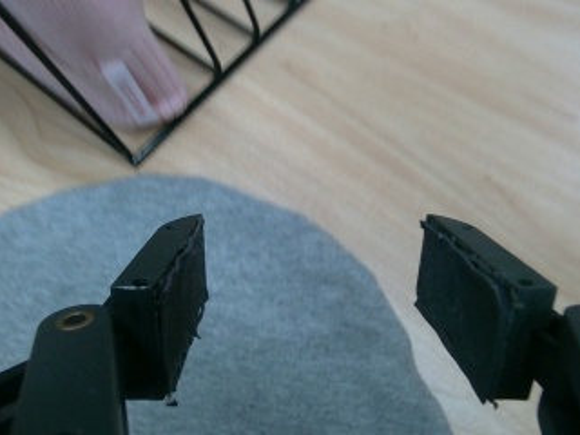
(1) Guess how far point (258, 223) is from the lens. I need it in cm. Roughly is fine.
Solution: About 17cm.
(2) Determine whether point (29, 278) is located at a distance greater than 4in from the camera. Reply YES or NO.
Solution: YES.
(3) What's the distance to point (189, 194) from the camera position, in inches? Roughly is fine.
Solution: About 7in.
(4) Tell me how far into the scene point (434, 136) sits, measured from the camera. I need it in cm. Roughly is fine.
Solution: About 20cm.
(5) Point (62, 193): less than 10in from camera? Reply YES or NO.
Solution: YES.
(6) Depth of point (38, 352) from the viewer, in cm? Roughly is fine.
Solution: About 6cm.
